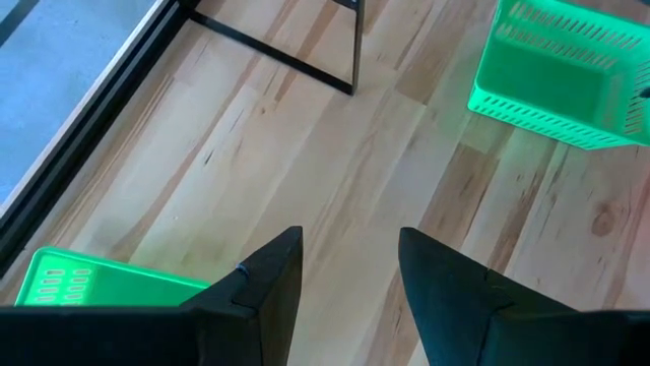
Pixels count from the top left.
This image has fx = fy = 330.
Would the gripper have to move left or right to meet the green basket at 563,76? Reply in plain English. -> Should be right.
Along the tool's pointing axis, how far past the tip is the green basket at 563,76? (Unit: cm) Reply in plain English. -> Roughly 26.1 cm ahead of the tips.
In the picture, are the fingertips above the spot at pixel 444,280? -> Yes.
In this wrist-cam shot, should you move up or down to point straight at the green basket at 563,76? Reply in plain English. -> Up in the wrist-cam view.
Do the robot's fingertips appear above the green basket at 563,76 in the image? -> No.
